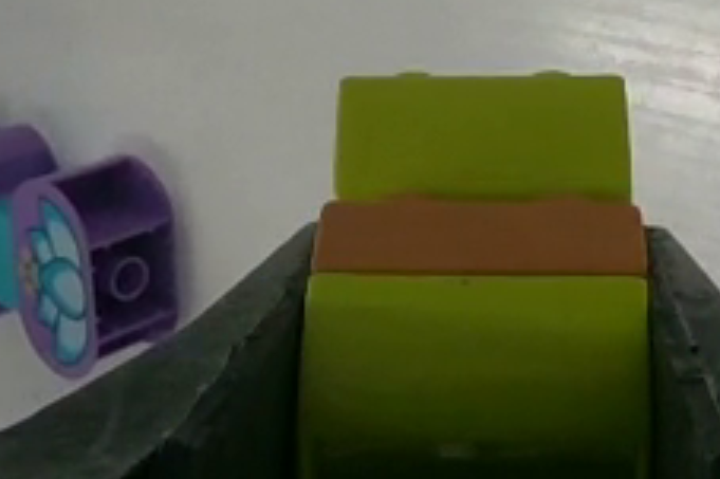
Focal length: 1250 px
How long would the glossy lime green brick seen at (x=455, y=137) be if I held it up to a ruler? [inches] Answer: 1.2 inches.
